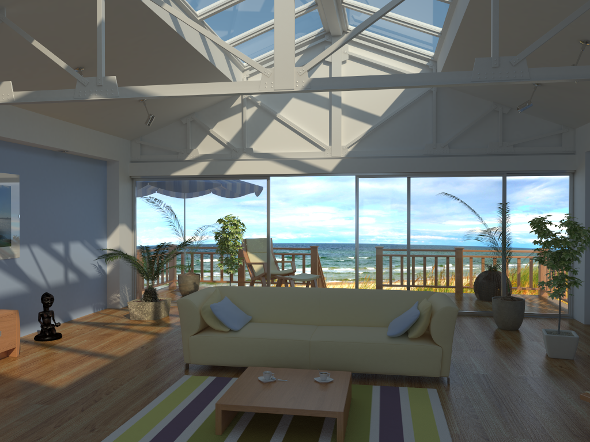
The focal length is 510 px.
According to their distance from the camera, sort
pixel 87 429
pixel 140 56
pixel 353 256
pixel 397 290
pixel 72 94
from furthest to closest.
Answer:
pixel 353 256, pixel 140 56, pixel 397 290, pixel 72 94, pixel 87 429

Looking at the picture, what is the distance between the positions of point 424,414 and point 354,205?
10592 mm

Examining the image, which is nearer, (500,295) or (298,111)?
(500,295)

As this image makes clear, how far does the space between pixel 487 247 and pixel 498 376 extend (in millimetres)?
2970

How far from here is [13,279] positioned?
5706 millimetres

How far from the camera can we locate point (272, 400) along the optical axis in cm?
325

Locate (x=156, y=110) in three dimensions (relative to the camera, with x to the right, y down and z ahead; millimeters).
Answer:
(-1925, -1533, 7098)

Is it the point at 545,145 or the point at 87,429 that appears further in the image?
the point at 545,145

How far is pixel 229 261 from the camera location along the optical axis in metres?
7.06

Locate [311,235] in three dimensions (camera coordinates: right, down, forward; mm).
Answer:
(452, 388, 14057)

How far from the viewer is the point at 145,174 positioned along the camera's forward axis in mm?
7842

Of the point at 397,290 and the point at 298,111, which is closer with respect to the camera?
the point at 397,290

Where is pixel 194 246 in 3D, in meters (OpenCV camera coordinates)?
(-1.54, 0.38, 7.85)

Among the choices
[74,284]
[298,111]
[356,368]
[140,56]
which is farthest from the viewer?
[298,111]

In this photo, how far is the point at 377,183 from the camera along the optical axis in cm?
732

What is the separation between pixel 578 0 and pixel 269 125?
4.56 meters

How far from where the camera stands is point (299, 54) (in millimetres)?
7518

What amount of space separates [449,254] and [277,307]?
10.4ft

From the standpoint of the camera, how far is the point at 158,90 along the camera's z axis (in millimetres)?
3652

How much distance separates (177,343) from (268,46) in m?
4.24

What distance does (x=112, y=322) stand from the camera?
6.66m

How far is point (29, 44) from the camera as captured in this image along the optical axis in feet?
14.5

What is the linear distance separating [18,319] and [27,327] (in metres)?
1.04
